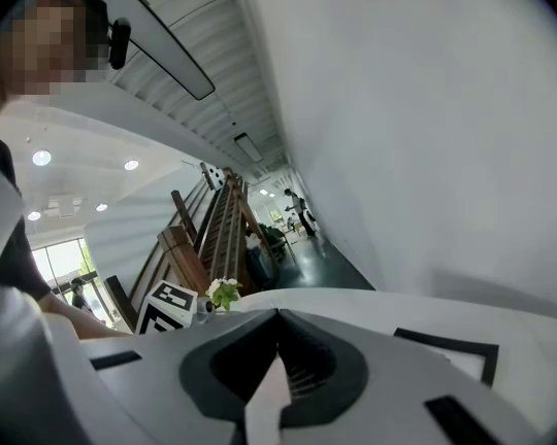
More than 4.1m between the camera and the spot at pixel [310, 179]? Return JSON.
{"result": false}

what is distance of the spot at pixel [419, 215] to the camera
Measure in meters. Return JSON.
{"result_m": 0.4}

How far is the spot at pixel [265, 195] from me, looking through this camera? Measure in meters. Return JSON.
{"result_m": 4.4}

